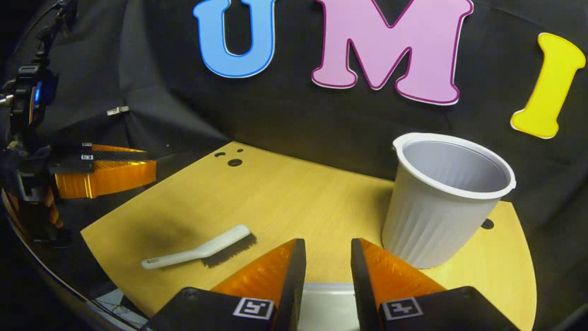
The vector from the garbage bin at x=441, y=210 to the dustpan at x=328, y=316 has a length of 28 centimeters.
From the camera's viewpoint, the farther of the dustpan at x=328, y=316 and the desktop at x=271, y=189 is the desktop.
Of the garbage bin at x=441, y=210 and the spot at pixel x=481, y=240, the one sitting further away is the spot at pixel x=481, y=240.
